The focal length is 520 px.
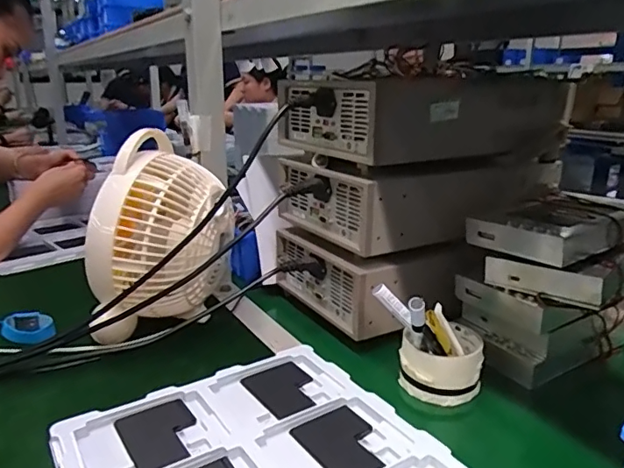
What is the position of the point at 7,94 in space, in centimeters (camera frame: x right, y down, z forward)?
(-126.0, -57.8, 213.5)

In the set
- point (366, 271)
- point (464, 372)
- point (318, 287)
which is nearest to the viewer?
point (464, 372)

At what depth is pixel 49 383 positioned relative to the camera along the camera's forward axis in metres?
0.557

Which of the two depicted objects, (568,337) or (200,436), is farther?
(568,337)

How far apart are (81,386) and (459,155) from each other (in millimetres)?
497

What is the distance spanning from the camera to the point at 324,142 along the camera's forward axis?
0.644m

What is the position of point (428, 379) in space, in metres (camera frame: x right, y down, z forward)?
(0.119, 0.148, 0.528)

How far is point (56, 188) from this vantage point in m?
0.939

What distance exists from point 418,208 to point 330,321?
18.2 centimetres

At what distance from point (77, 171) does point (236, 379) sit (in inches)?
24.03

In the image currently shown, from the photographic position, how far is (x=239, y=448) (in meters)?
0.443

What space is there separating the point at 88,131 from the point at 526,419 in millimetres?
2113

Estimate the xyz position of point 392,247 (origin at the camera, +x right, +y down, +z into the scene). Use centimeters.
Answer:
(9.4, 1.6, 60.5)

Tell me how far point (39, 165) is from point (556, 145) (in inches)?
38.14

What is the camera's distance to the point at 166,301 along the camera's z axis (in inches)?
23.74

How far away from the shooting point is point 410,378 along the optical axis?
0.544m

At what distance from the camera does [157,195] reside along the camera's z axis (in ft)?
1.914

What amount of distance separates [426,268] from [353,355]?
0.452 ft

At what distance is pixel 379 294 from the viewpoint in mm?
535

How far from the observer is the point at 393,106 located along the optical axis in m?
0.542

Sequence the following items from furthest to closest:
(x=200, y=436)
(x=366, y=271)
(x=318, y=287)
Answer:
(x=318, y=287) > (x=366, y=271) > (x=200, y=436)

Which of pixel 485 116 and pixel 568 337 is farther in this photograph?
pixel 485 116

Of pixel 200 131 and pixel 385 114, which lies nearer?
pixel 385 114
